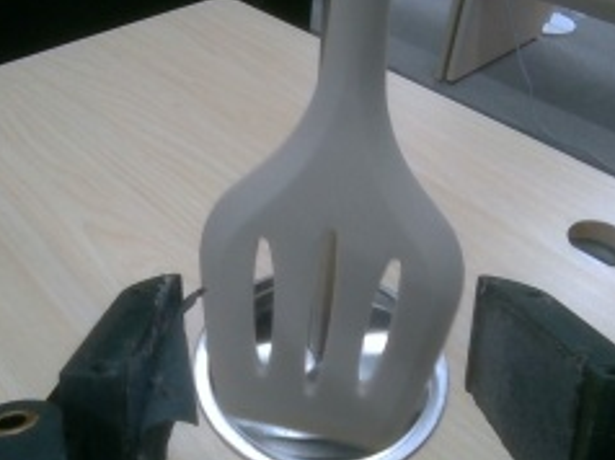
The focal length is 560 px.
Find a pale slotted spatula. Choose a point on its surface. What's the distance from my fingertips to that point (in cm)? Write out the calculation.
Where the fingertips would meet: at (320, 309), depth ≈ 11.2 cm
Pale slotted spatula: at (342, 215), depth ≈ 15.2 cm
Ahead = object depth - fingertip depth = 15.2 - 11.2 = 4.0 cm
Right of the fingertips ≈ 0.9 cm
Down from the fingertips ≈ -2.3 cm
Distance = √(ahead² + right² + down²) = √(4.0² + 0.9² + (-2.3)²) = 4.7 cm
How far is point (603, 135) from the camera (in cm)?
168.4
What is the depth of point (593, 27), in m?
2.186
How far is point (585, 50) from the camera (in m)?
2.055
